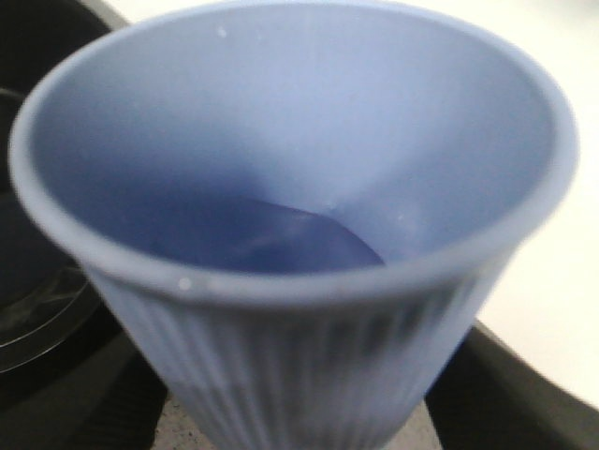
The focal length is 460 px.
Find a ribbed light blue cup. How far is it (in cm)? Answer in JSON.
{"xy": [387, 119], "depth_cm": 12.0}
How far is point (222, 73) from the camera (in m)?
0.115
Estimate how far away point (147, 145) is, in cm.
10.7
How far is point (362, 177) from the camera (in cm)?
13.4
